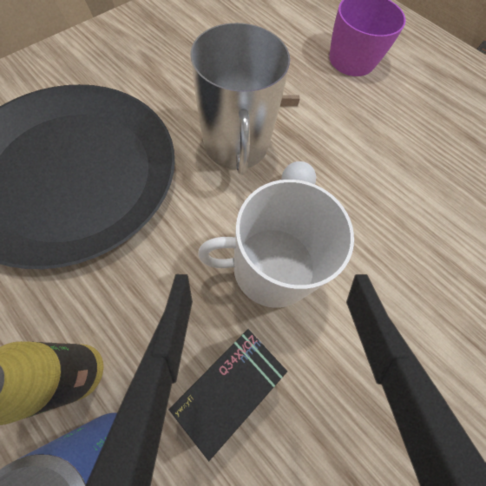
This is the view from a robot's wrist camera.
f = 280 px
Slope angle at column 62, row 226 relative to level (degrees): 0
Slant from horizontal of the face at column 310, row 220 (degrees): 90
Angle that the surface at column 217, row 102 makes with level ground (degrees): 89
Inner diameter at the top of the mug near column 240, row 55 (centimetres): 9.5
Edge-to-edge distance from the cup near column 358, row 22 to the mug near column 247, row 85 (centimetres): 16.9
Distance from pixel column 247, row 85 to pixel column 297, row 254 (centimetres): 22.5
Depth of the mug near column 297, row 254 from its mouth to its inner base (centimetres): 10.4
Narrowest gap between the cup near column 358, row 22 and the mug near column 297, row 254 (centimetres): 29.4
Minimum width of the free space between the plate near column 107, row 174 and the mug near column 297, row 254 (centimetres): 8.5
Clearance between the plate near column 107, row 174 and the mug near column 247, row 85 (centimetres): 3.9
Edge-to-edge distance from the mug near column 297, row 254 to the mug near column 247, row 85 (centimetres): 5.2
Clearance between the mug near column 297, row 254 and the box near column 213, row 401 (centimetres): 3.5
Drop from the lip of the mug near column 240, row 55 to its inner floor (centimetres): 12.2
